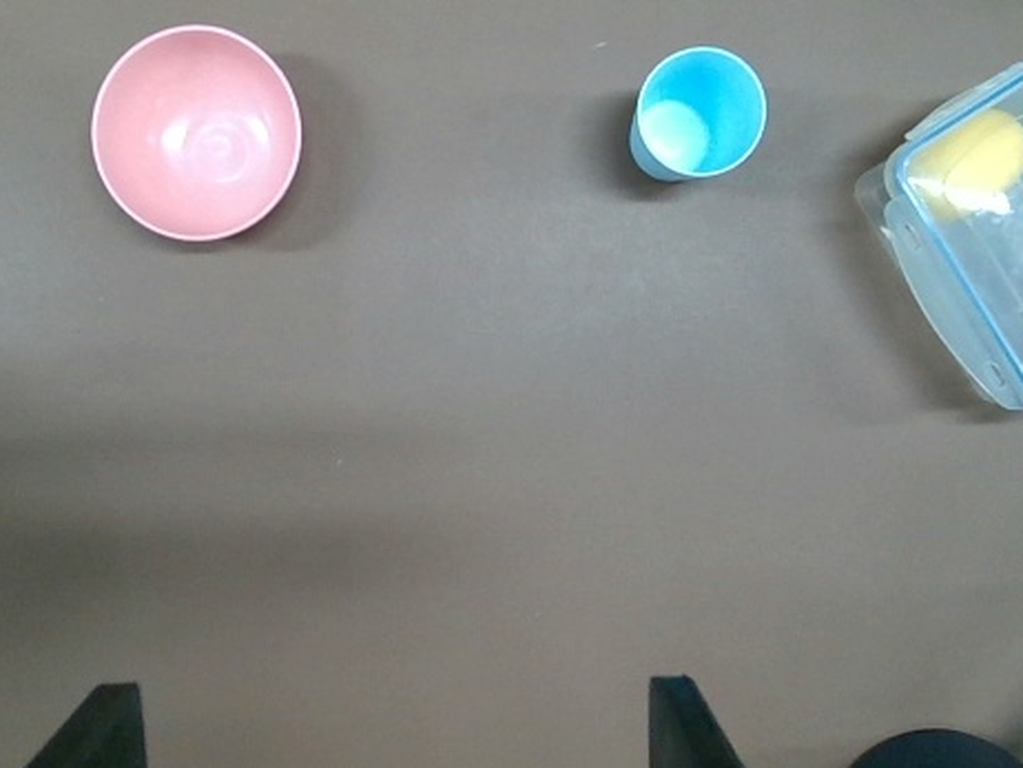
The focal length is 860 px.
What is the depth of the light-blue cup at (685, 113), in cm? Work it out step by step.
Actual size ≈ 8.6 cm
Endpoints: (636, 113), (765, 113)
Apparent size = 765 - 636 = 129 px
Distance from the camera = focal length × actual size / apparent size = 860 × 8.6 / 129 = 57.3 cm
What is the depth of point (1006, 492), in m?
0.598
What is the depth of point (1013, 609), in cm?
60.4
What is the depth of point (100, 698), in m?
0.140
